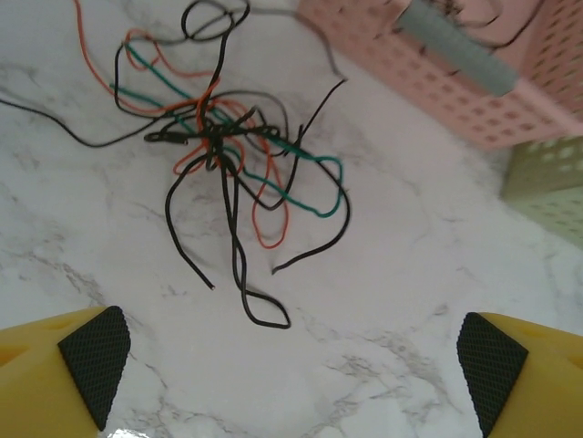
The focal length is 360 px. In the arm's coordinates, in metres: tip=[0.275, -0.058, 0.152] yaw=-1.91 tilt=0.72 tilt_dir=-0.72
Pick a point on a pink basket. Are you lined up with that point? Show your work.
Pink basket: at (543, 107)
Spot straight below the gripper: (225, 296)
Offset right in the picture ≈ 0.173 m
Offset up in the picture ≈ 0.116 m
Picture right, in the arm's axes = (cos(yaw), sin(yaw)) = (cos(-1.91), sin(-1.91)) = (-0.333, -0.943)
Picture up, in the arm's axes = (-sin(yaw), cos(yaw)) = (0.943, -0.333)
Move = offset right × picture right + offset up × picture up = 0.173 × (-0.333, -0.943) + 0.116 × (0.943, -0.333) = (0.052, -0.202) m
New position = tip + move = (0.275, -0.058) + (0.052, -0.202) = (0.327, -0.260) m
Length of the move = √(0.052² + (-0.202)²) = 0.209 m
Lined up (within 0.02 m)? 0.209 ≥ 0.02, so no
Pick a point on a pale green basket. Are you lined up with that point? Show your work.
Pale green basket: at (543, 187)
Spot straight below the gripper: (225, 296)
Offset right in the picture ≈ 0.222 m
Offset up in the picture ≈ 0.079 m
Picture right, in the arm's axes = (cos(yaw), sin(yaw)) = (cos(-1.91), sin(-1.91)) = (-0.333, -0.943)
Picture up, in the arm's axes = (-sin(yaw), cos(yaw)) = (0.943, -0.333)
Move = offset right × picture right + offset up × picture up = 0.222 × (-0.333, -0.943) + 0.079 × (0.943, -0.333) = (0.001, -0.236) m
New position = tip + move = (0.275, -0.058) + (0.001, -0.236) = (0.276, -0.294) m
Length of the move = √(0.001² + (-0.236)²) = 0.236 m
Lined up (within 0.02 m)? 0.236 ≥ 0.02, so no
